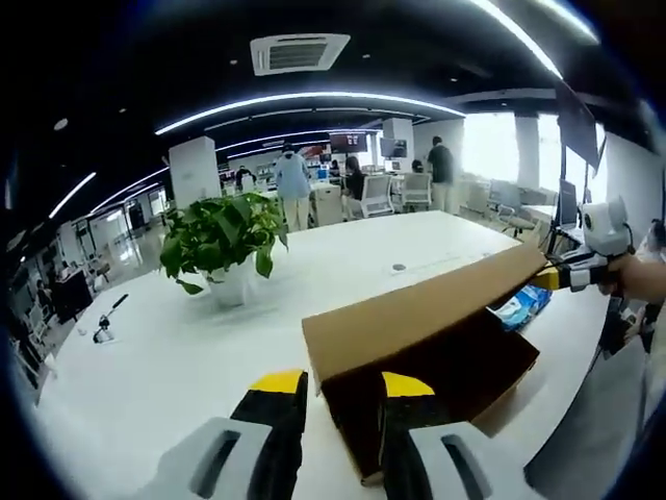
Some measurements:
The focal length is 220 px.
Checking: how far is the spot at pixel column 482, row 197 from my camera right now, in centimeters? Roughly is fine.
About 354 cm.

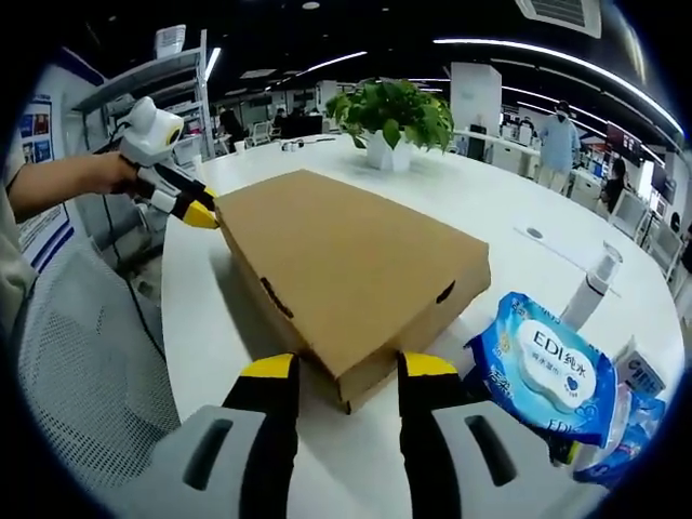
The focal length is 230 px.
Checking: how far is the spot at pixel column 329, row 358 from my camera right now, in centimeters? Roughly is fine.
About 9 cm.

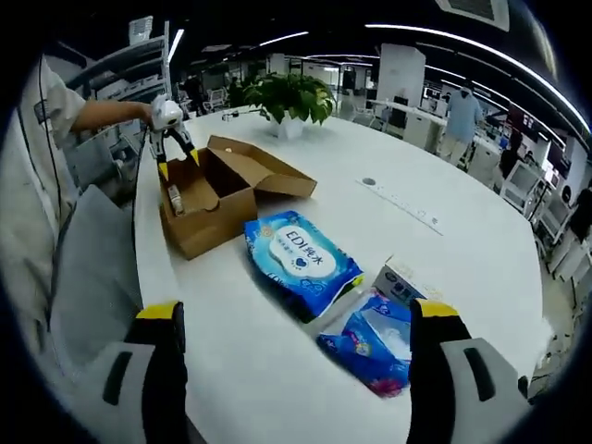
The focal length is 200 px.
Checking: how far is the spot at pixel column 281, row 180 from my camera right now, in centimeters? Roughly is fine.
About 34 cm.

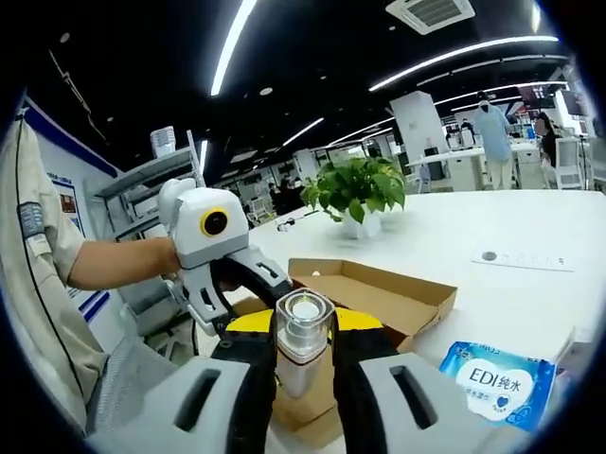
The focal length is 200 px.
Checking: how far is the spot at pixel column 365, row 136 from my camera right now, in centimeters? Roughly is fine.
About 523 cm.

